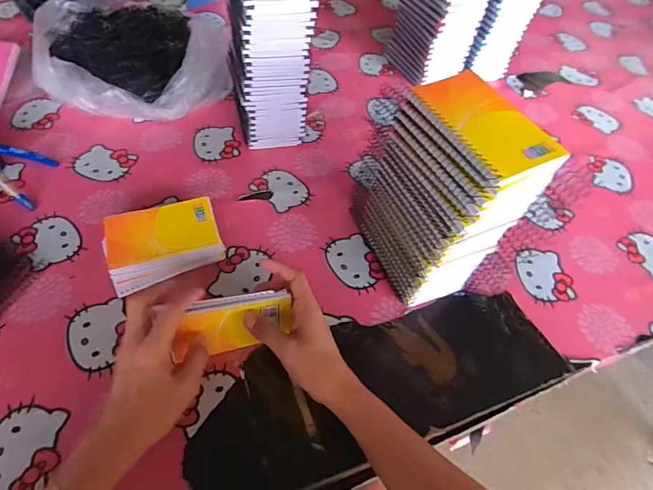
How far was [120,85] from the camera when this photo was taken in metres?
0.658

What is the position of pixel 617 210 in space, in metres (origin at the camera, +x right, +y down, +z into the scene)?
(0.469, -0.062, 0.709)

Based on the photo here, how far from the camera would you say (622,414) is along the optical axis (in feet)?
4.969

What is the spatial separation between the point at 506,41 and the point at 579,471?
1293 millimetres

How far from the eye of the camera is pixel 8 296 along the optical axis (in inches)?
18.47

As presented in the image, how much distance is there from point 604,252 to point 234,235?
0.540m

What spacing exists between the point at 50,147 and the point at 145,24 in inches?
10.70

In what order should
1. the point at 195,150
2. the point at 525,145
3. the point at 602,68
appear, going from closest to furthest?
the point at 525,145 < the point at 195,150 < the point at 602,68

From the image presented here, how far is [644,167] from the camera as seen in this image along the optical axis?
0.771 metres

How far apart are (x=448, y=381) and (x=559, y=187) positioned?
38.3cm

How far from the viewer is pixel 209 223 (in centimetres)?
52.2

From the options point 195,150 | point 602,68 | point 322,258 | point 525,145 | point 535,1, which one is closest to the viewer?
point 525,145

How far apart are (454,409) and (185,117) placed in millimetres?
587

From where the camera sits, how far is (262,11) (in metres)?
0.473

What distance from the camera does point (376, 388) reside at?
48.8 cm

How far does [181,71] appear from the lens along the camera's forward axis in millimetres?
636

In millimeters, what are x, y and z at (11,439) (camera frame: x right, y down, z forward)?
(-311, 190, 401)

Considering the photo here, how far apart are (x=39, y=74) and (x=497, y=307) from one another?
78.6cm

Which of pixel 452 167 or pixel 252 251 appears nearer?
pixel 452 167

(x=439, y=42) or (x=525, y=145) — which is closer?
(x=525, y=145)

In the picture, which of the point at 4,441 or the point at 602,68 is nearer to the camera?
the point at 4,441

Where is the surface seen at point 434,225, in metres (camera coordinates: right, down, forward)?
(0.108, -0.022, 0.427)

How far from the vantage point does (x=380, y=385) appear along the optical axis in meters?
0.491
